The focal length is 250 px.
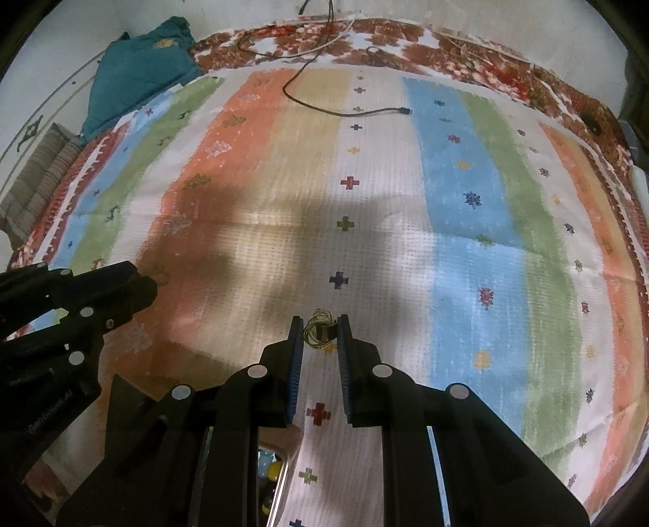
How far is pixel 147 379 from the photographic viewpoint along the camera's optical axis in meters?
0.178

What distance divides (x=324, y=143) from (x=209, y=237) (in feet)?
0.600

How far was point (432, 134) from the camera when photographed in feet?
0.971

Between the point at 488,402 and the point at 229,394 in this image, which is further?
the point at 488,402

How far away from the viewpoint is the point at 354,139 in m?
0.294

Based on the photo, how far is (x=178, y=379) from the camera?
0.183 meters

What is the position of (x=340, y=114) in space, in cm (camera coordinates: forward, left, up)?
(32.0, -2.4, 22.2)

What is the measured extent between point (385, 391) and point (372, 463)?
13.9 cm

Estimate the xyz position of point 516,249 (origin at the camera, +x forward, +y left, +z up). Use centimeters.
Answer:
(21.4, -21.2, 1.7)

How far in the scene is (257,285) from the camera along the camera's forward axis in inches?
8.68

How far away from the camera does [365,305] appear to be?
20.6 cm

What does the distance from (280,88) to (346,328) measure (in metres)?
0.444

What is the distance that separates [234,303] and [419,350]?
0.165 meters

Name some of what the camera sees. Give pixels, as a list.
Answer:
- gold ring (321, 333)

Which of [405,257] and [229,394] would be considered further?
[405,257]

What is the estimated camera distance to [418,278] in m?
0.212

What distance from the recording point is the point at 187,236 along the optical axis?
0.245 metres

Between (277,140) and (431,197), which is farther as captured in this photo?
(277,140)
